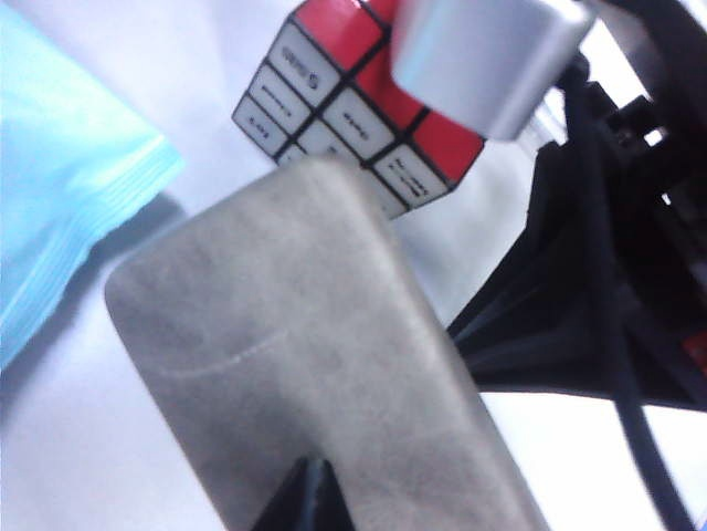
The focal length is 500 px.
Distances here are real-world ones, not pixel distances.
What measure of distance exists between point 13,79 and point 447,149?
3.75 inches

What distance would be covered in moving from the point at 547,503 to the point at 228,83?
0.636 ft

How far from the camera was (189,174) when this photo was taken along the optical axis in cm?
15.3

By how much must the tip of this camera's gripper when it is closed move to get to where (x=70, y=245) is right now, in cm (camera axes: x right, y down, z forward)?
(-5.6, -4.3, 1.8)

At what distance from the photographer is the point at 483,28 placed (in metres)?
0.076

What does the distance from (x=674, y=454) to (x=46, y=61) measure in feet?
0.920

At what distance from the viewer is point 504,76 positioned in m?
0.079

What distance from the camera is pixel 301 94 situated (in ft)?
0.424

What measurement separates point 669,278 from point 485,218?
3.98 inches

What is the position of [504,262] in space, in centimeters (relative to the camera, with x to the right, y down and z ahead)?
(4.4, -0.1, 15.4)

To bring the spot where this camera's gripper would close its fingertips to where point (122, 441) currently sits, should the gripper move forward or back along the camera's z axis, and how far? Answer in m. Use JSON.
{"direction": "forward", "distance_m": 0.040}

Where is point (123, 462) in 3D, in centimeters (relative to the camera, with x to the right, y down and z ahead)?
(-6.4, 5.2, 13.4)

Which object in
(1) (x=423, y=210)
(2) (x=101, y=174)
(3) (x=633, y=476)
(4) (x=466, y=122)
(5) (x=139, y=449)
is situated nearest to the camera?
(4) (x=466, y=122)

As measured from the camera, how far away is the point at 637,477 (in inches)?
8.73

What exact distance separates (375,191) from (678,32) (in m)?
0.080

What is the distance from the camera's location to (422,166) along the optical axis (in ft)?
0.412

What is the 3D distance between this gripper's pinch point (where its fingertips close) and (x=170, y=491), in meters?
0.066

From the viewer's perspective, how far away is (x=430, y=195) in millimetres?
132

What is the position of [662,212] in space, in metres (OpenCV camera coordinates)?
(0.070, -0.013, 0.118)

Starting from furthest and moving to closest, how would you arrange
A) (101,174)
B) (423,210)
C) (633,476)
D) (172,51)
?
(633,476), (423,210), (172,51), (101,174)

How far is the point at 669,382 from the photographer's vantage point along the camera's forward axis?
123 millimetres

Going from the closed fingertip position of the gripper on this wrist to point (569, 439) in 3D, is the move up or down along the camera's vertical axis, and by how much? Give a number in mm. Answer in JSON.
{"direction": "down", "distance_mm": 33}

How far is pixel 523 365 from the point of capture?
5.76 inches

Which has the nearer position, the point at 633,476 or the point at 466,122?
the point at 466,122

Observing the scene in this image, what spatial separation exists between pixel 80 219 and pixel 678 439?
0.264m

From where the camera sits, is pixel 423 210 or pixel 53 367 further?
pixel 423 210
